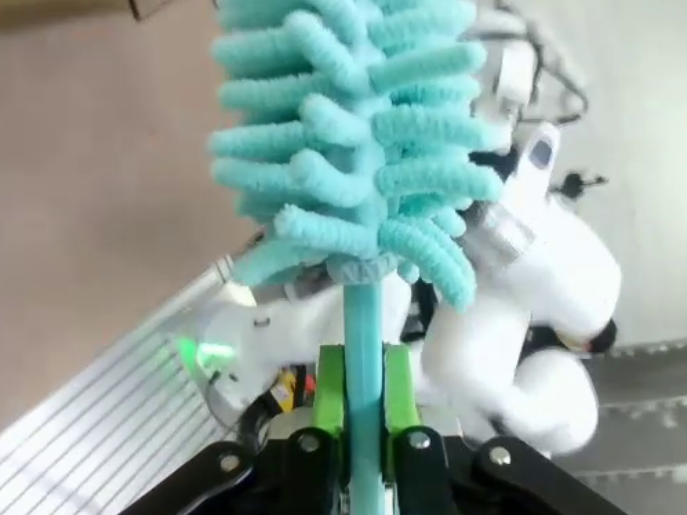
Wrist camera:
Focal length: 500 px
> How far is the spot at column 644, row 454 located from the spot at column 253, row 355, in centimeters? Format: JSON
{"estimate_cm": 278.7}
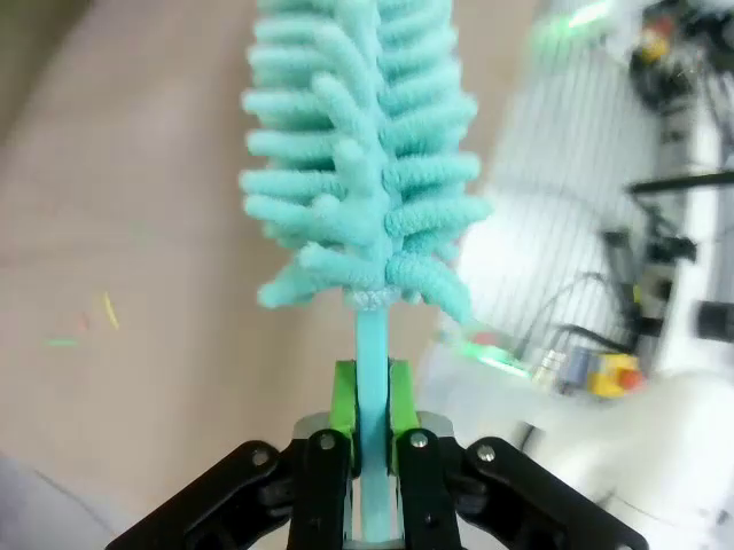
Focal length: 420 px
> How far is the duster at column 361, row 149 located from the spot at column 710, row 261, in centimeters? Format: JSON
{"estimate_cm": 93.7}
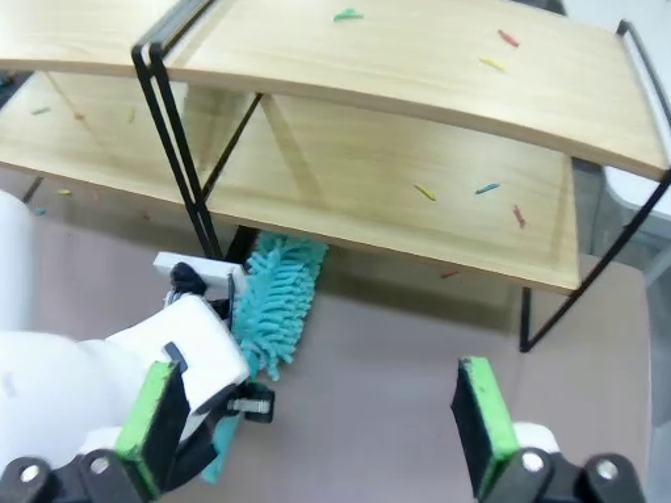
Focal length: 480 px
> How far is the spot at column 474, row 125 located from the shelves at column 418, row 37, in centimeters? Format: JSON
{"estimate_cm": 9.8}
